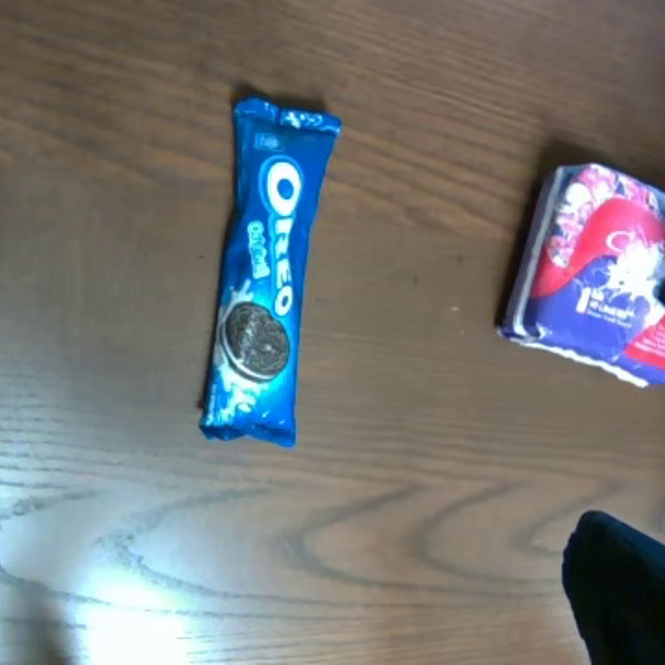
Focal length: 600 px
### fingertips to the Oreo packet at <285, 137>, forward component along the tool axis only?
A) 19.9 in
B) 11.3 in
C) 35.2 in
B)

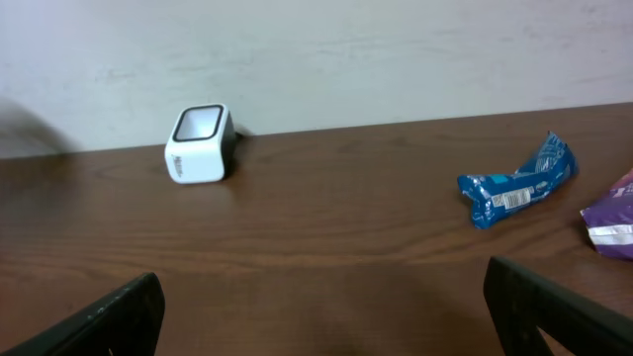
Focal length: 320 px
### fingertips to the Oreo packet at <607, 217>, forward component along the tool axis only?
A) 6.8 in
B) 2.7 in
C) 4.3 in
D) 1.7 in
A)

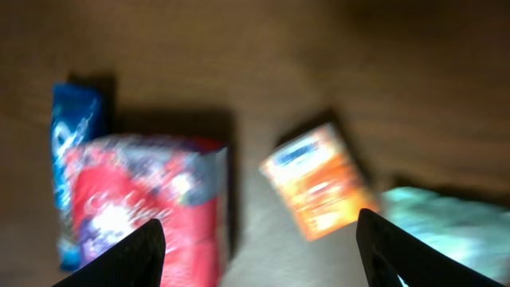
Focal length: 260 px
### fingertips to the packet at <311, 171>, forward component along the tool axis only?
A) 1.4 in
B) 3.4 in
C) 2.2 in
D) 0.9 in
B)

